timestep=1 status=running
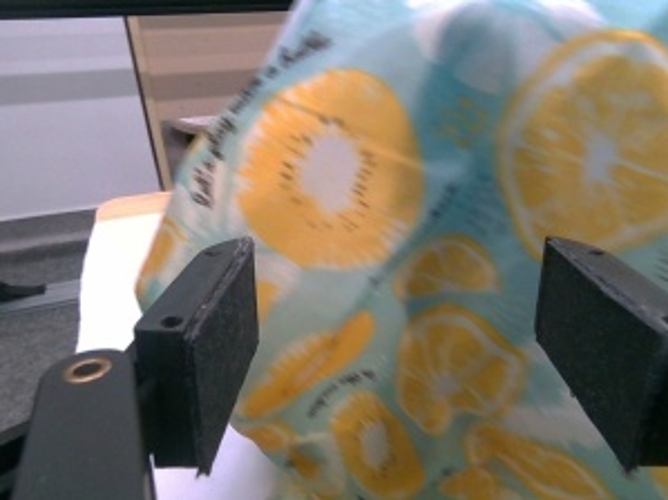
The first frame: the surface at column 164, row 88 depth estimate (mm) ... 1394
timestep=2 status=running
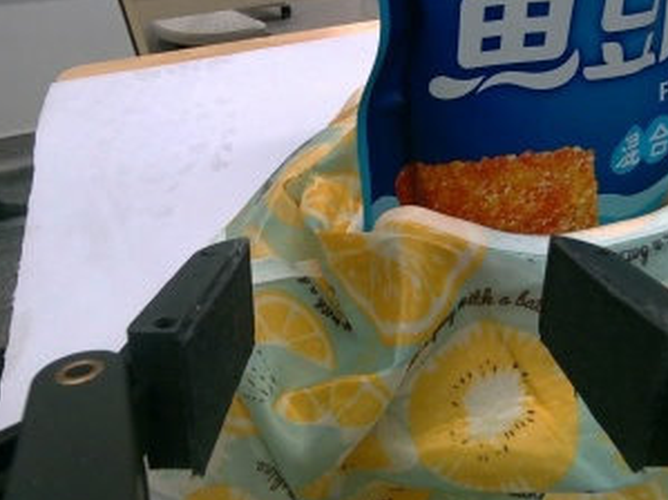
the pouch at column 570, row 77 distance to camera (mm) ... 142
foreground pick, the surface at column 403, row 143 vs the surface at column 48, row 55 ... surface at column 403, row 143
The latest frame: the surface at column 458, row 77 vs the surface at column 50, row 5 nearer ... surface at column 458, row 77
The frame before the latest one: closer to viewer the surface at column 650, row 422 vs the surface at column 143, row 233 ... surface at column 650, row 422
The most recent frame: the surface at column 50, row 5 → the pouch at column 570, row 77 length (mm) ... 1420
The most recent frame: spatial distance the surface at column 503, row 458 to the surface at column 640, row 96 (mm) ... 123
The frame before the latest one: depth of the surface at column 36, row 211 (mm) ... 1430
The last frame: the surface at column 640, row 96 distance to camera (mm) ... 154
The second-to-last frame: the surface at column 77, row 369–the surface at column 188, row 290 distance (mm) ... 20
